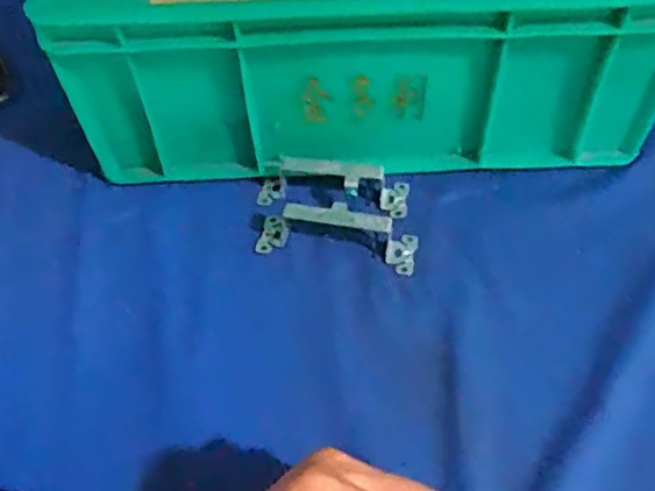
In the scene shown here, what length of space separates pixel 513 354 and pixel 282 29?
0.236 meters

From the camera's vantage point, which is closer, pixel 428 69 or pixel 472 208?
pixel 428 69

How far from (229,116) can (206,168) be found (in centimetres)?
5.1

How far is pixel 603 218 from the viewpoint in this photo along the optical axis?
0.462m

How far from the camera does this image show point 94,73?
41.1 centimetres

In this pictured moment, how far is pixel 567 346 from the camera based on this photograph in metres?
0.415

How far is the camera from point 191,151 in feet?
1.571

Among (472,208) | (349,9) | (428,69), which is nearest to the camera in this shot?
(349,9)

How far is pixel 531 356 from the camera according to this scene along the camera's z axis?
414mm

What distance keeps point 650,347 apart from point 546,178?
0.450 feet

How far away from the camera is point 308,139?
47.0cm

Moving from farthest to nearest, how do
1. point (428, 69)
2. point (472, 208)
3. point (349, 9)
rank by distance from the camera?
point (472, 208) > point (428, 69) > point (349, 9)

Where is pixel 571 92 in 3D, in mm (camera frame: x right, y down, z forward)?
(159, -100, 440)

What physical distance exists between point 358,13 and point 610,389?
0.848ft

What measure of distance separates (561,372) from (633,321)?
5.9cm

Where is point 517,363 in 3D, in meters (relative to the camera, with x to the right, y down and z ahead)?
(0.115, 0.071, 0.412)

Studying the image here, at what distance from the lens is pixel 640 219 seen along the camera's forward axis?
0.460 meters

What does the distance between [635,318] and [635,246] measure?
5.5 centimetres

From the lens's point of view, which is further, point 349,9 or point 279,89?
point 279,89

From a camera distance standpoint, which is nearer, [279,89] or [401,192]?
[279,89]

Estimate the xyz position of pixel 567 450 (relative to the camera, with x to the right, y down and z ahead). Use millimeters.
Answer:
(132, 113, 375)

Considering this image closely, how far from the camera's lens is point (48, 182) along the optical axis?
19.49 inches

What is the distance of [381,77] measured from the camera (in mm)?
424
